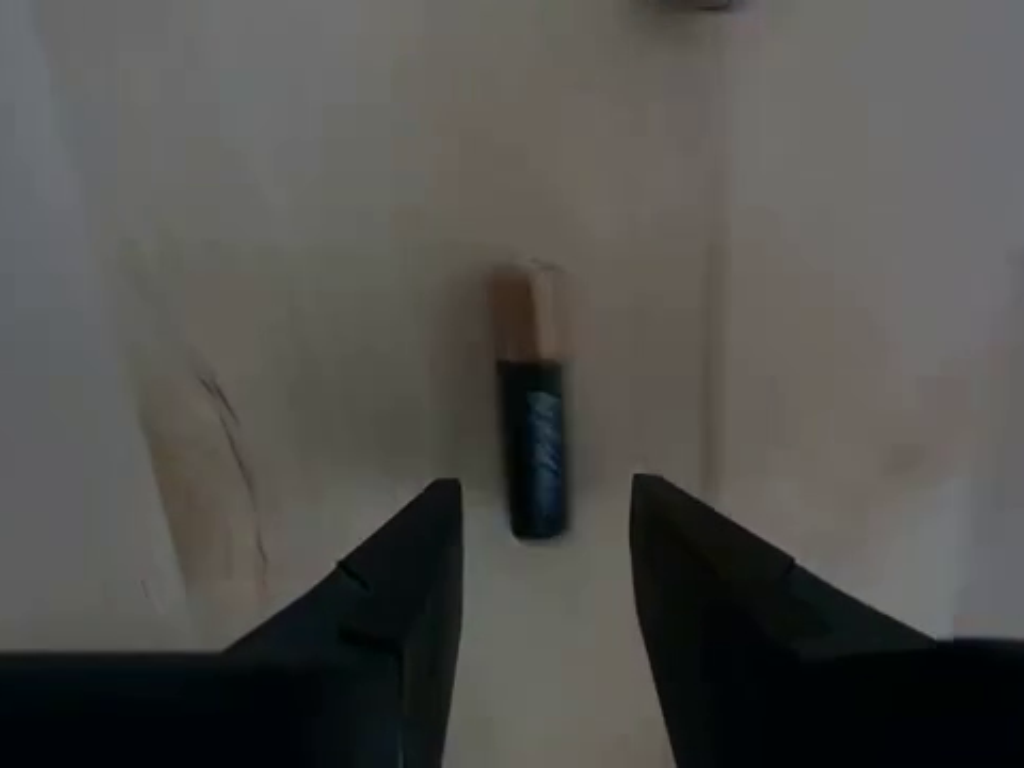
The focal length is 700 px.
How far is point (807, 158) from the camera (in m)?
0.102
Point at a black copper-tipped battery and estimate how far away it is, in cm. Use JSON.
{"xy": [528, 284], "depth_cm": 10.4}
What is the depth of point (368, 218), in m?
0.102
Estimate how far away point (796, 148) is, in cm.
10.2
